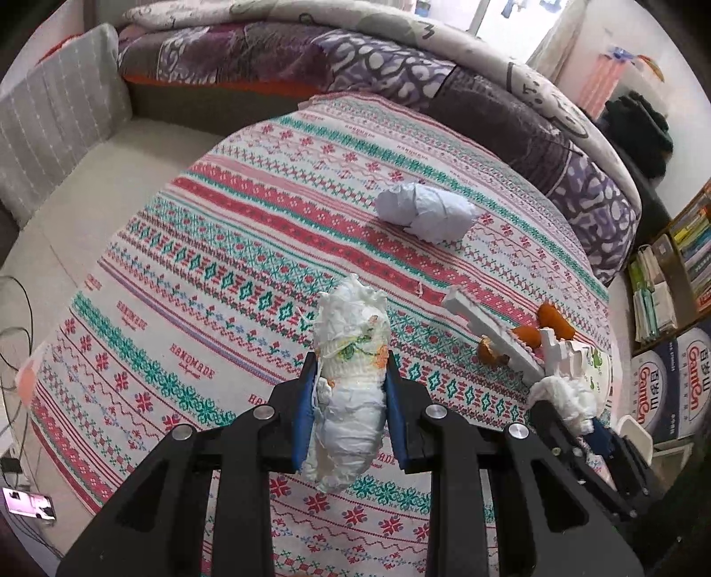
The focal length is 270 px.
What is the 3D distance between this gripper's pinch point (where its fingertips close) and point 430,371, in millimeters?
95

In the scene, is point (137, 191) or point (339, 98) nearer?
point (339, 98)

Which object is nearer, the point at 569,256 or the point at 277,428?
the point at 277,428

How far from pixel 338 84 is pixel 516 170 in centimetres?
36.0

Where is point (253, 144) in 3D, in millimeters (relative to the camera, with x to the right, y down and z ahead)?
(-114, -178, 274)

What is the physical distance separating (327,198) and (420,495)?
0.883ft

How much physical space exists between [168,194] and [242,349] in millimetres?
185

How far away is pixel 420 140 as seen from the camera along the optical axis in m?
0.327

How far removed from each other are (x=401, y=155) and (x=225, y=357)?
28.3 cm

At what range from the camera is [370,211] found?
10.01 inches

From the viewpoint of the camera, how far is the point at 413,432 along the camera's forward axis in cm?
7.4

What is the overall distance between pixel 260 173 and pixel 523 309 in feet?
1.008

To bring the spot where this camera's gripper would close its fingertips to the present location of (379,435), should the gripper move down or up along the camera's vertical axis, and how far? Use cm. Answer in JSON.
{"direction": "down", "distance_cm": 1.9}

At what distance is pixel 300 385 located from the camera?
9.5 cm

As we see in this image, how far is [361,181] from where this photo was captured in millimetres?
272

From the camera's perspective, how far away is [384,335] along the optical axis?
0.106m

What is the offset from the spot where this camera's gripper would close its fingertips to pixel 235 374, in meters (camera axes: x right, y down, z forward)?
(-0.079, 0.021, 0.041)

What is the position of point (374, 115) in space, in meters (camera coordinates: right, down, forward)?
(0.036, -0.266, 0.342)

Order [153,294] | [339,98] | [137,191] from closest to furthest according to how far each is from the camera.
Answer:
[153,294], [339,98], [137,191]

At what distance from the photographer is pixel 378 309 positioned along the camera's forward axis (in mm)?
110

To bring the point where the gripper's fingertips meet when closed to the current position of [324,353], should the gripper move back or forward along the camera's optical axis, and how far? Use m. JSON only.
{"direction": "back", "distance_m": 0.024}

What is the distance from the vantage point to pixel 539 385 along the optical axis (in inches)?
5.21

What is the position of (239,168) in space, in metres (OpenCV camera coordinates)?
(-0.118, -0.134, 0.253)

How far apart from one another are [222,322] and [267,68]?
1.785 feet

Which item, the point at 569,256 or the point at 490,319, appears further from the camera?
the point at 569,256

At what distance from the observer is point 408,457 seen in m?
0.066

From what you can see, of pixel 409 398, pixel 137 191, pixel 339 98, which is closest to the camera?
pixel 409 398
